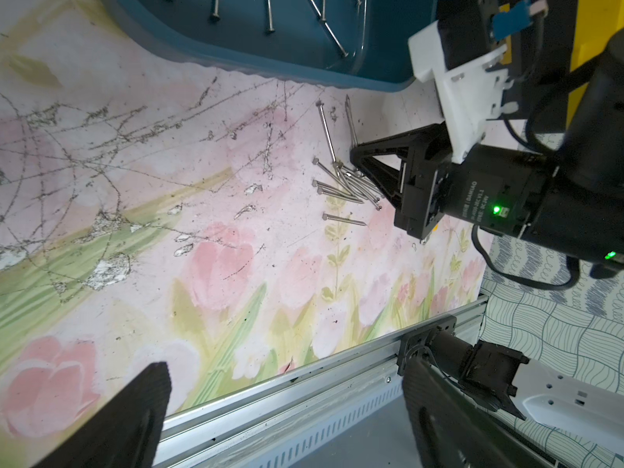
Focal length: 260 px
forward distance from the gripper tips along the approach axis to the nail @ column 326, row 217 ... 192 mm.
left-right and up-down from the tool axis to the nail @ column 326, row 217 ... 43 mm right, 28 mm down.
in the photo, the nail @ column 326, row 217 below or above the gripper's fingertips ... Above.
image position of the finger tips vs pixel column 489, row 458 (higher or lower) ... Higher.
